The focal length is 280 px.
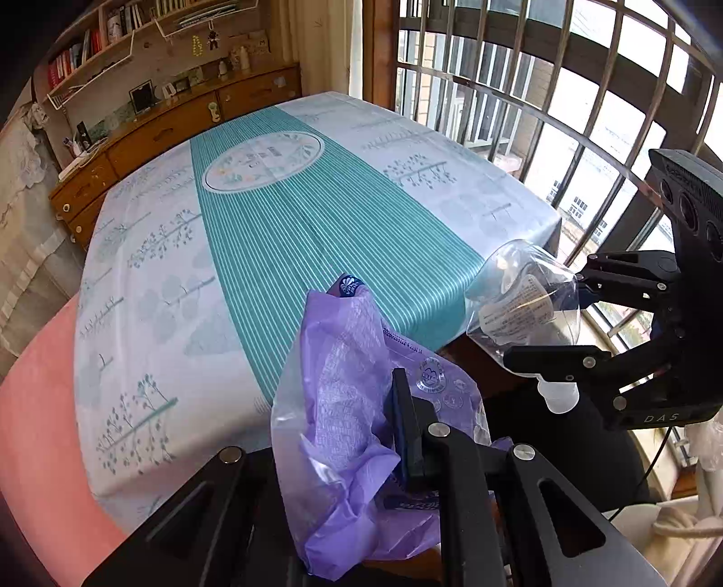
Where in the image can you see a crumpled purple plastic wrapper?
(357, 397)

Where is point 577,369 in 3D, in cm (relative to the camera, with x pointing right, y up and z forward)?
(10.4, -3.0, 11.1)

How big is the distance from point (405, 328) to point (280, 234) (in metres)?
0.165

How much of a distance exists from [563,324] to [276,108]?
73.6cm

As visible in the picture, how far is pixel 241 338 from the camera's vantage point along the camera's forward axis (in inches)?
8.49

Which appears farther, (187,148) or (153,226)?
(187,148)

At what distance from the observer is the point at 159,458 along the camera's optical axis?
6.08 inches

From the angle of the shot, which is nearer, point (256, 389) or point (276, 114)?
point (256, 389)

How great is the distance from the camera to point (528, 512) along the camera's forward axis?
4.5 cm

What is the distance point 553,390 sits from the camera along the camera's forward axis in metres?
0.149

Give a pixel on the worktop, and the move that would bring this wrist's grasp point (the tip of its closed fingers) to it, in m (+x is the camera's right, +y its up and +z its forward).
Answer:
(289, 235), offset (-0.087, 0.113, 0.147)

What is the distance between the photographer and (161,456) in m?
0.156

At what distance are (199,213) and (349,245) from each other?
0.730ft

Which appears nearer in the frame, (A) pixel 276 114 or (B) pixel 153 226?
(B) pixel 153 226

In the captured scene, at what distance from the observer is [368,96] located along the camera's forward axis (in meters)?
0.820

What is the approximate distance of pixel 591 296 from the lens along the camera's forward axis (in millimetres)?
142

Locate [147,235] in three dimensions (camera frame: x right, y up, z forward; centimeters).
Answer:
(-32.3, 10.6, 29.2)

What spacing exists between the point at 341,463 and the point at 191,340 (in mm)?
212

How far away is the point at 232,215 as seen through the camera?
0.299 metres
